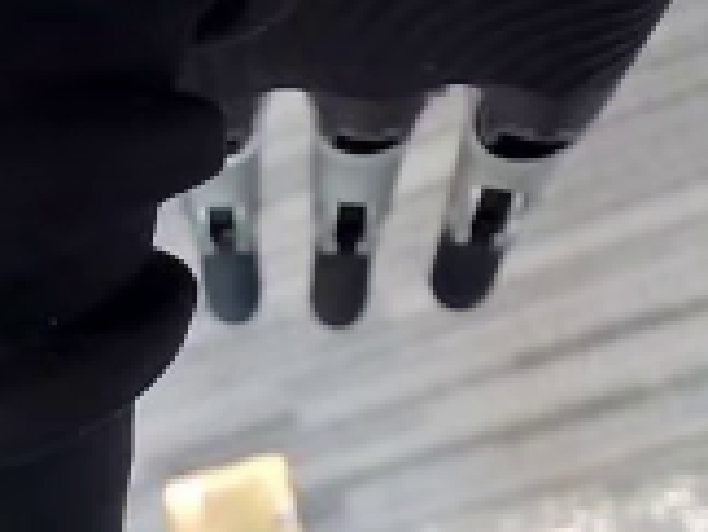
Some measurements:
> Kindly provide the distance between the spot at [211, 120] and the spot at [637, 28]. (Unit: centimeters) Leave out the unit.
7.9
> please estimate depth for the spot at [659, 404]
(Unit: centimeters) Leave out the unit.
59.9
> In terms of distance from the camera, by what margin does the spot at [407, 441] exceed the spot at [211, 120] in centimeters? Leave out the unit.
56.4
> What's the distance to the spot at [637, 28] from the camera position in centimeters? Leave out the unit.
12.1
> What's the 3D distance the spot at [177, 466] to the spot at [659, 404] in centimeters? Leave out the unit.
41.9
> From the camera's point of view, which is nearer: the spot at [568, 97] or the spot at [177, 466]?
spot at [568, 97]
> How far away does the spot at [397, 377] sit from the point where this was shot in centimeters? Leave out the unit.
65.4
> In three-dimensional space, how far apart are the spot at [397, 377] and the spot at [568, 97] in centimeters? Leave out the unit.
54.2
